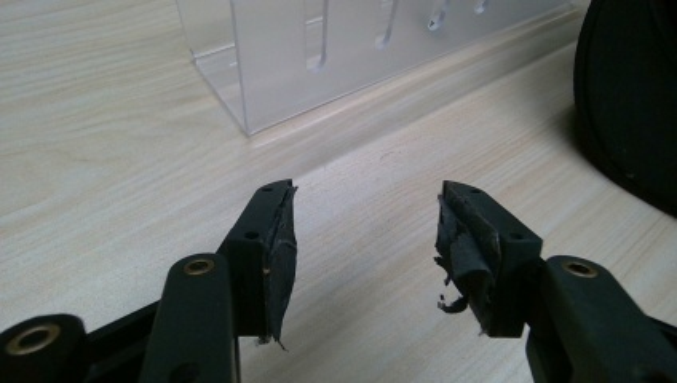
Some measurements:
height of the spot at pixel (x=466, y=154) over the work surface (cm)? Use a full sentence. The spot at pixel (x=466, y=154) is 0.0 centimeters above the work surface.
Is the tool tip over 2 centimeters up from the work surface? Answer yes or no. Yes
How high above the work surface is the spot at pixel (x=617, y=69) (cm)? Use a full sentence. Measured up from the work surface, the spot at pixel (x=617, y=69) is at 4.4 centimeters.
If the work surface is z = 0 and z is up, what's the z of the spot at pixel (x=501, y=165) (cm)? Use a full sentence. The spot at pixel (x=501, y=165) is 0.0 centimeters above the work surface.
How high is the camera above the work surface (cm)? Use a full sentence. The camera is 13.5 centimeters above the work surface.
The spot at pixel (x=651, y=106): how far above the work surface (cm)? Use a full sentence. The spot at pixel (x=651, y=106) is 3.9 centimeters above the work surface.
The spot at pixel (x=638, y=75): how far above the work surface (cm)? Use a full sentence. The spot at pixel (x=638, y=75) is 4.7 centimeters above the work surface.
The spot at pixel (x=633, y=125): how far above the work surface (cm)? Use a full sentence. Relative to the work surface, the height of the spot at pixel (x=633, y=125) is 2.8 centimeters.
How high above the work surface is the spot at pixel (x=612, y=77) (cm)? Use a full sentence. The spot at pixel (x=612, y=77) is 4.0 centimeters above the work surface.
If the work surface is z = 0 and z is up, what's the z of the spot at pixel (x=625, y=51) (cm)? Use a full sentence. Relative to the work surface, the height of the spot at pixel (x=625, y=51) is 5.2 centimeters.
